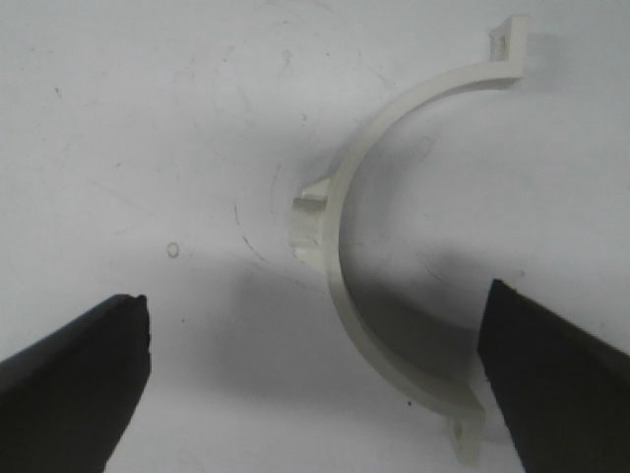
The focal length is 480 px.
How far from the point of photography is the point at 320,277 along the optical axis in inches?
7.20

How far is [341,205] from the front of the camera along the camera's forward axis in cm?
16.4

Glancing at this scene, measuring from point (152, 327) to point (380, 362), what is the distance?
0.286 ft

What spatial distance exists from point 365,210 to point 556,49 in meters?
0.09

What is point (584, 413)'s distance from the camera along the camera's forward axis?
0.08m

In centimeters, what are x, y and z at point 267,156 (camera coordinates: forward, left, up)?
(18.1, 1.8, 2.2)

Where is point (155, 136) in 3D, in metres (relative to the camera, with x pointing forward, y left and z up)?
(0.182, 0.060, 0.029)

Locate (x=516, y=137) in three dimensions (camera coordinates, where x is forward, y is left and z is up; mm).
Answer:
(178, -74, 28)

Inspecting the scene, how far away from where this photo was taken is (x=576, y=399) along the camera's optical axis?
0.08 metres

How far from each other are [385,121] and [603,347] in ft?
0.35

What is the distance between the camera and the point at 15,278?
7.35 inches

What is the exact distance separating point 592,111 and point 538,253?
55 millimetres

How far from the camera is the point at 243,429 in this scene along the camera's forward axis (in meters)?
0.19

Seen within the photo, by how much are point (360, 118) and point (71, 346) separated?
127 millimetres

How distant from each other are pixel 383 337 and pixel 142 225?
3.98 inches

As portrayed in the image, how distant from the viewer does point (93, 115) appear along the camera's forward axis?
0.599ft

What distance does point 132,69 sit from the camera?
181mm

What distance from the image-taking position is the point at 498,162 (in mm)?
179
